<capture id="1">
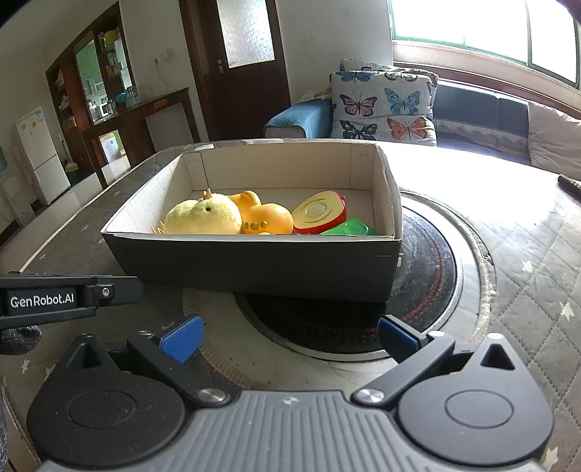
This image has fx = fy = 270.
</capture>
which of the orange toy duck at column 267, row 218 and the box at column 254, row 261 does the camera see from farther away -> the orange toy duck
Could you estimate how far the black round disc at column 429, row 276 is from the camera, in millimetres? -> around 235 millimeters
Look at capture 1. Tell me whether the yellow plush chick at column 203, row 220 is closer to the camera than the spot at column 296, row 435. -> no
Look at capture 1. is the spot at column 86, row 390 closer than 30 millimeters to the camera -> no
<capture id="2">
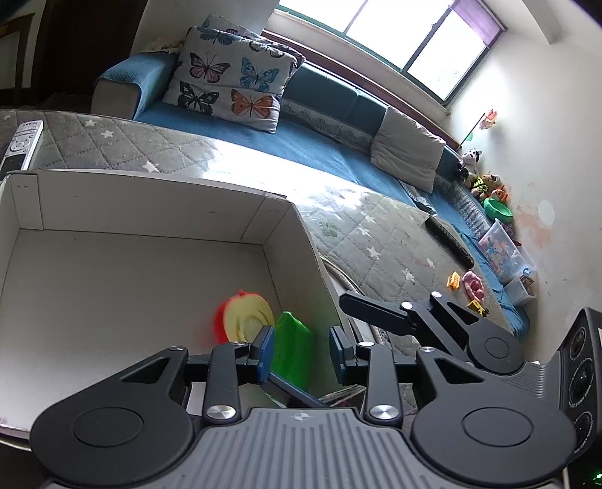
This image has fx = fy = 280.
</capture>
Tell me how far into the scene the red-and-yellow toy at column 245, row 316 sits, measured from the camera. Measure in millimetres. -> around 207 millimeters
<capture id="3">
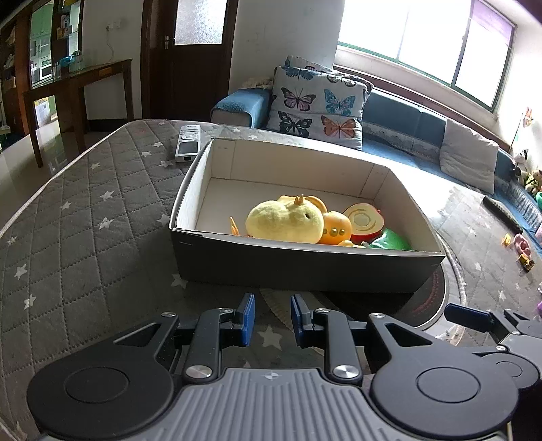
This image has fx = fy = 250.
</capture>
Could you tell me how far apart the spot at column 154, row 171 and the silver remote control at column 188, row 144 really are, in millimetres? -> around 93 millimeters
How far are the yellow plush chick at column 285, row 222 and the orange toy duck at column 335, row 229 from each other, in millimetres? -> around 67 millimeters
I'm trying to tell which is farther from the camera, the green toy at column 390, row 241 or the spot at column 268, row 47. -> the spot at column 268, row 47
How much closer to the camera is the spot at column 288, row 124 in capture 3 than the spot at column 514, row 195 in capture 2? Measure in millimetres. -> 313 millimeters
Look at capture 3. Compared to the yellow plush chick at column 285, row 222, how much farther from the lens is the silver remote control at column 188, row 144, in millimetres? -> around 209 millimeters
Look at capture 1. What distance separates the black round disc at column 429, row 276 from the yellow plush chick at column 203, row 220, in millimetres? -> around 217 millimeters
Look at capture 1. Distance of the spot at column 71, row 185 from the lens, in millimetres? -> around 2985 millimeters
